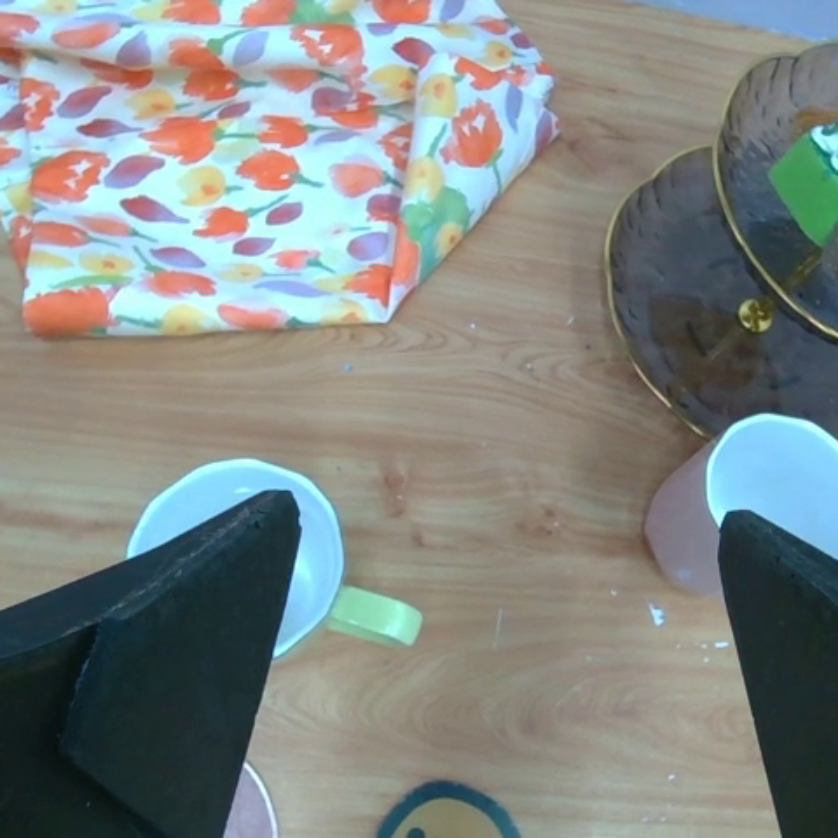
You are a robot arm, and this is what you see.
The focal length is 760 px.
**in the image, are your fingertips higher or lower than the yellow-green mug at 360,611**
Higher.

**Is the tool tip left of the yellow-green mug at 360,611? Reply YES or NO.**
NO.

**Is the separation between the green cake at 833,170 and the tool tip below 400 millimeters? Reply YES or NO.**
YES.

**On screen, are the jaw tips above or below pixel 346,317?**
Below.

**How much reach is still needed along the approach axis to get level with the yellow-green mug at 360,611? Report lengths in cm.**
About 5.8 centimeters.

